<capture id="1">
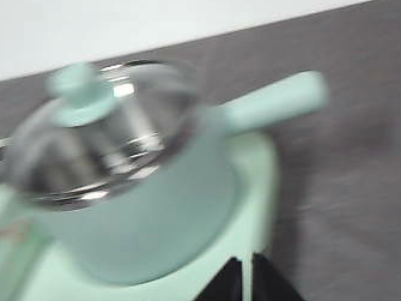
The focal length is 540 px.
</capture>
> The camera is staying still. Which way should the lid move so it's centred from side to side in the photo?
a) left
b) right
b
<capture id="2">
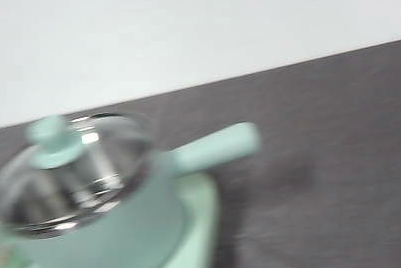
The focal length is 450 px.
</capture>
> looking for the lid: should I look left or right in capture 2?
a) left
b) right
a
